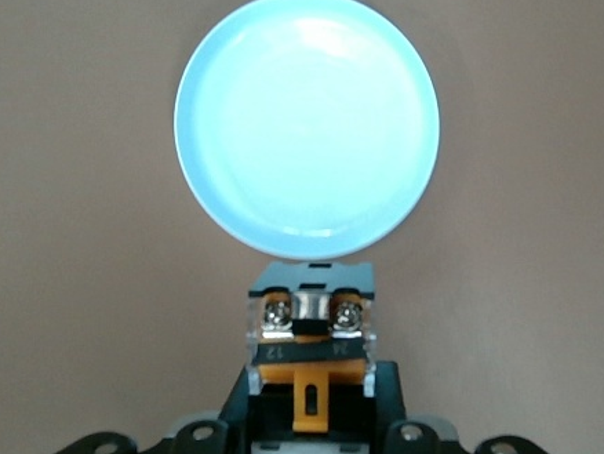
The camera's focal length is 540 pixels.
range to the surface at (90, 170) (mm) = 412
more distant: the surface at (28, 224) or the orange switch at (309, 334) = surface at (28, 224)
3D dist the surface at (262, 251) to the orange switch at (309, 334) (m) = 0.287
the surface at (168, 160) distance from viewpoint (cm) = 40.6
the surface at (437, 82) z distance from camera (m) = 0.378
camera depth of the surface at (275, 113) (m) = 0.388
